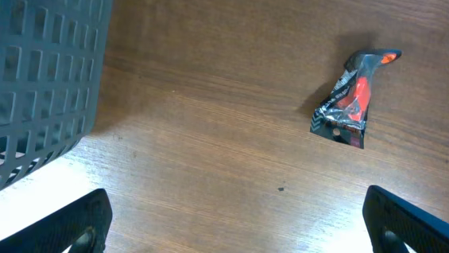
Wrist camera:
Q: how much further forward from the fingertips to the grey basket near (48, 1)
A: Roughly 17.2 cm.
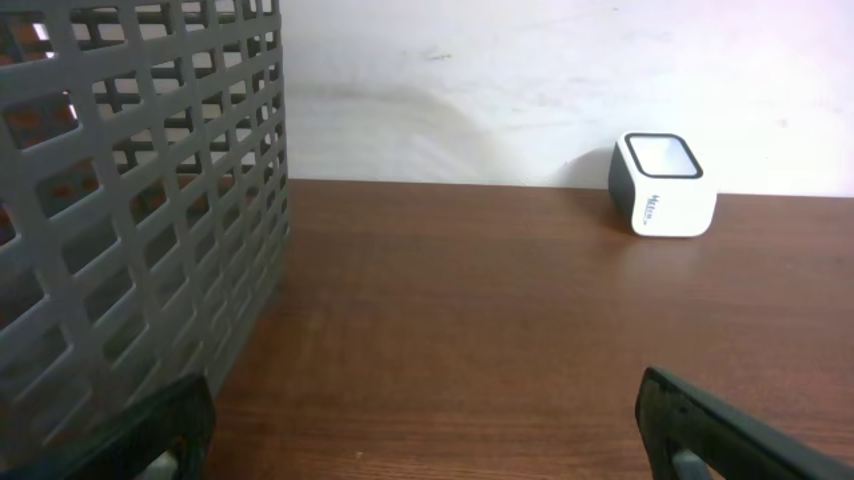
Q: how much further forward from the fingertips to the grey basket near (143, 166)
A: Roughly 10.2 cm.
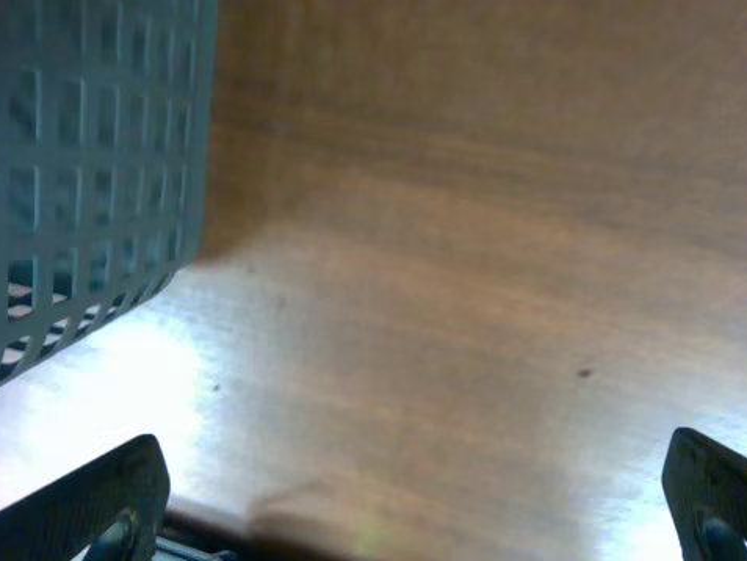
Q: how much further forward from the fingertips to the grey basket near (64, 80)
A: Roughly 14.9 cm.
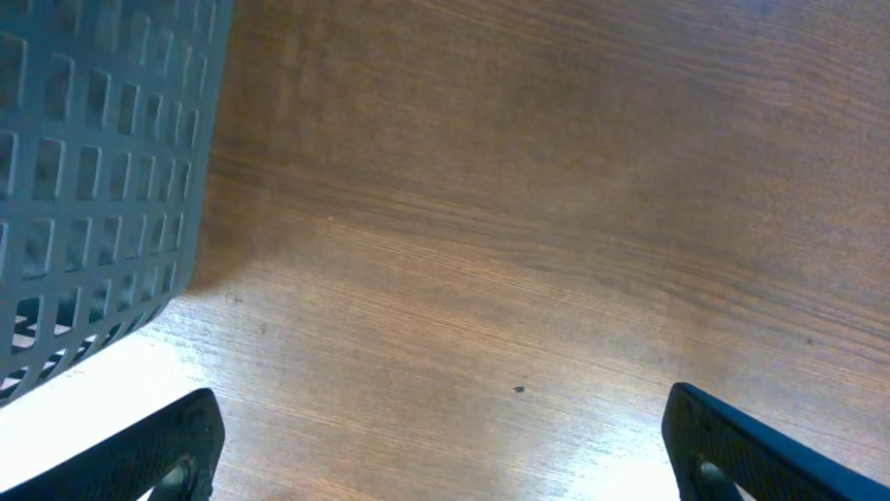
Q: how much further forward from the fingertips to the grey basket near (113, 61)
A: Roughly 17.3 cm.
